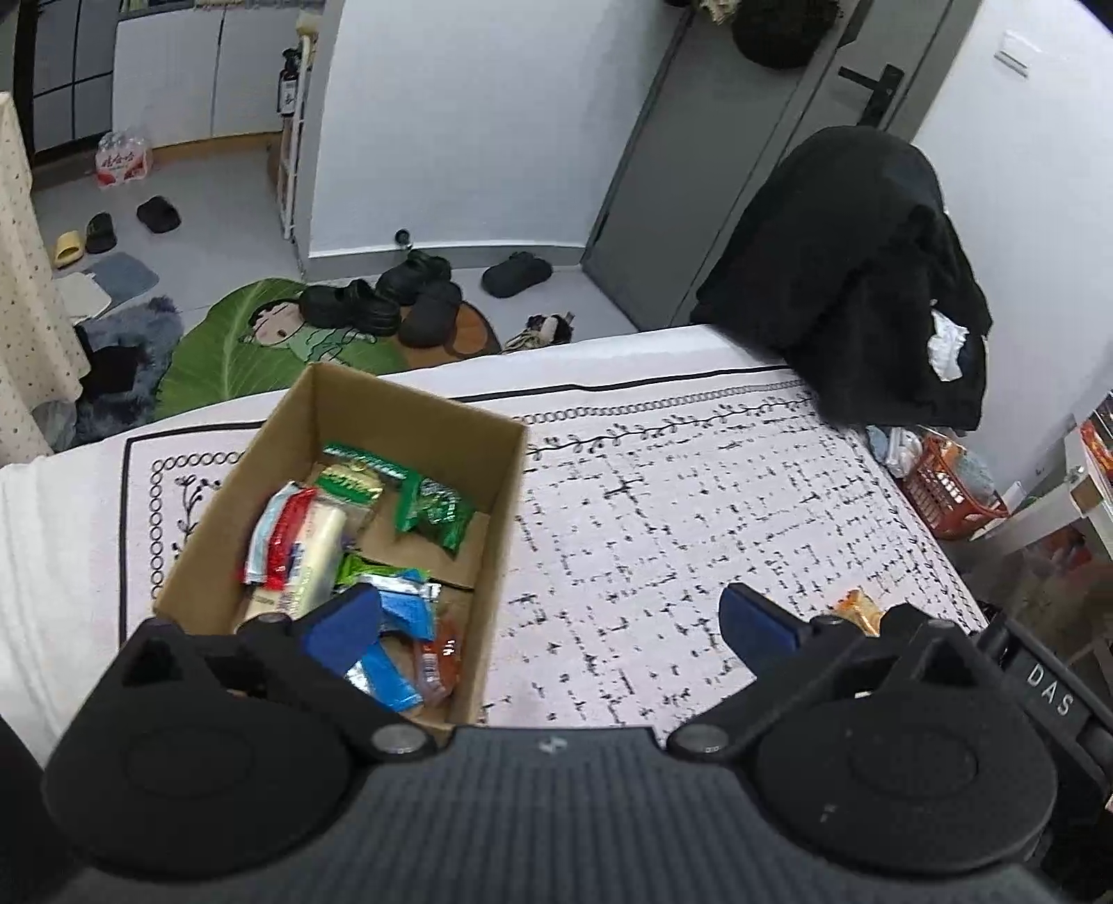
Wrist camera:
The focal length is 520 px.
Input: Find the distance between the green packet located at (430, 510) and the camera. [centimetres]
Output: In camera coordinates, the green packet located at (430, 510) has a depth of 32.8 centimetres.
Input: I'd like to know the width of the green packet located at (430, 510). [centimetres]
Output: The span of the green packet located at (430, 510) from edge to edge is 4.8 centimetres.
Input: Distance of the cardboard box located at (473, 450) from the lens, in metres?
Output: From the lens, the cardboard box located at (473, 450) is about 0.331 metres away.
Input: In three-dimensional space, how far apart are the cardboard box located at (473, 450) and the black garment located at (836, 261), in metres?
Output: The vector from the cardboard box located at (473, 450) to the black garment located at (836, 261) has a length of 0.472 metres.
